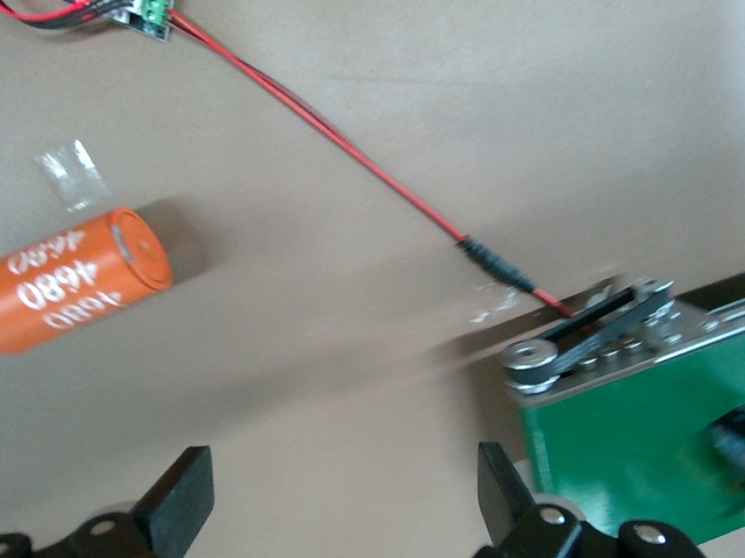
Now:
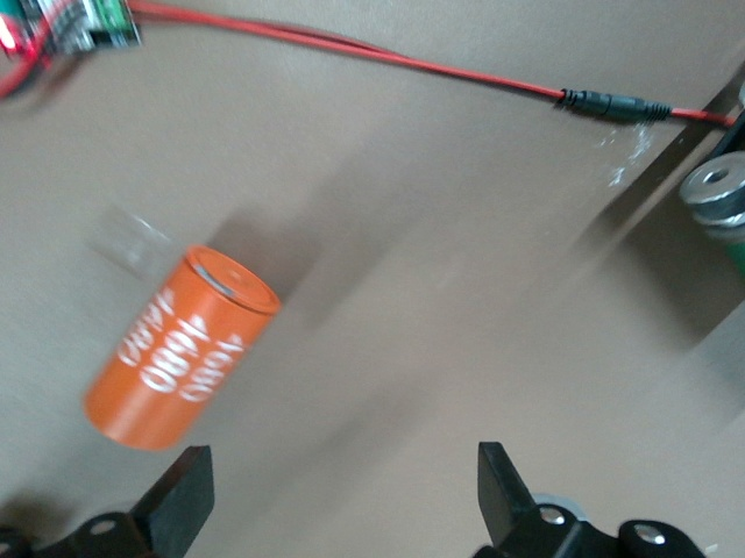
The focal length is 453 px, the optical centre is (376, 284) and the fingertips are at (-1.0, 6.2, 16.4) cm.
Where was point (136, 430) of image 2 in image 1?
out of view
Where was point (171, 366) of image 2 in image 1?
[49, 291]
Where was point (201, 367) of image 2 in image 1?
[73, 304]
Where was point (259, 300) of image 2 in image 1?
[152, 274]
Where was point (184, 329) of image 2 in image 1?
[76, 268]
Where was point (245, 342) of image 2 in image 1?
[122, 300]
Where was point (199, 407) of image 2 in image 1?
[55, 333]
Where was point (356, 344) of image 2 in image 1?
[218, 345]
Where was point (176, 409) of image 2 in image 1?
[33, 327]
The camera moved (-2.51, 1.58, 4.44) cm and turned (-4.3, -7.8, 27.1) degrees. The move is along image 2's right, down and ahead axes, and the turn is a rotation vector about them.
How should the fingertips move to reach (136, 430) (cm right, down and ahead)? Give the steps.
Same point in image 1: out of view, so can't triangulate
Depth by eye ≈ 18.3 cm
Right of the camera = (x − centre x) × depth ÷ focal length = (136 − 376) × 18.3 ÷ 453 = -9.7 cm
Down from the camera = (y − centre y) × depth ÷ focal length = (430 − 284) × 18.3 ÷ 453 = 5.9 cm
Offset = (right, down, depth) − fingertips = (-9.7, 5.9, 18.3) − (-1.0, 6.2, 16.4) = (-8.7, -0.3, 1.9) cm
Between the fingers? no
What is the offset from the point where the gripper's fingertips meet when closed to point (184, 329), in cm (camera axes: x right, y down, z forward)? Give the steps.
Same point in image 1: (76, 268)
Lens distortion: small
With the camera's turn undone = (76, 268) rotated by (4.3, 7.8, -27.1) degrees = (173, 352)
Parallax in y = 352 − 329 = 23 px
Pixels from centre = 352 − 284 = 68 px
Depth = (focal length × move down − pixels from centre × move ahead) ÷ parallax = (453 × 1.58 − 68 × 4.44) ÷ 23 = (715.74 − 301.92) ÷ 23 = 413.82 ÷ 23 = 18.0 cm
Right of the camera = (x − centre x) × depth ÷ focal length = (184 − 376) × 18.0 ÷ 453 = -7.6 cm
Down from the camera = (y − centre y) × depth ÷ focal length = (329 − 284) × 18.0 ÷ 453 = 1.8 cm
Offset = (right, down, depth) − fingertips = (-7.6, 1.8, 18.0) − (-1.0, 6.2, 16.4) = (-6.6, -4.4, 1.6) cm
Between the fingers? no
